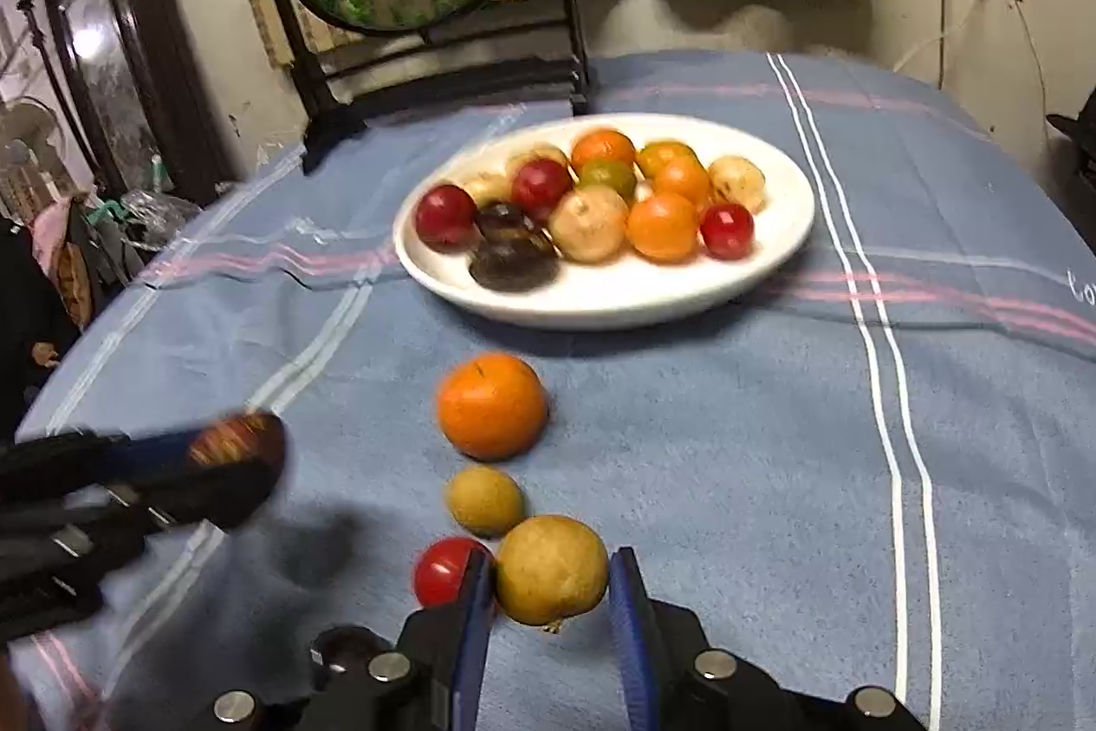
1. depth relative to the camera, the tan-yellow round fruit at <549, 566> vs the small red fruit at <540, 186>: farther or closer?
1: closer 2: farther
1
2. Up or down: where is the tan-yellow round fruit at <549, 566> in the image relative to the small red fruit at <540, 186>?
1: up 2: down
2
3. Is the tan-yellow round fruit at <549, 566> less than 5 cm wide from edge to edge?
1: Yes 2: No
1
